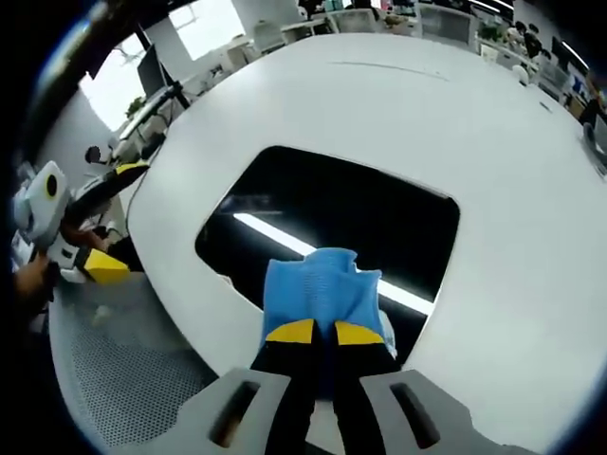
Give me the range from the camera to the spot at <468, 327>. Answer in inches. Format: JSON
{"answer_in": 4.1}
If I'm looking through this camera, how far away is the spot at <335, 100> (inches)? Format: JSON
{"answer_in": 10.2}
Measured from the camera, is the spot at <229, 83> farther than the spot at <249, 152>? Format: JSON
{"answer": true}
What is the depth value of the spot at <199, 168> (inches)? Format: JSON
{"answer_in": 10.4}
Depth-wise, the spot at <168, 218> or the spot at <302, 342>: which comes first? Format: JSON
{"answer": "spot at <302, 342>"}
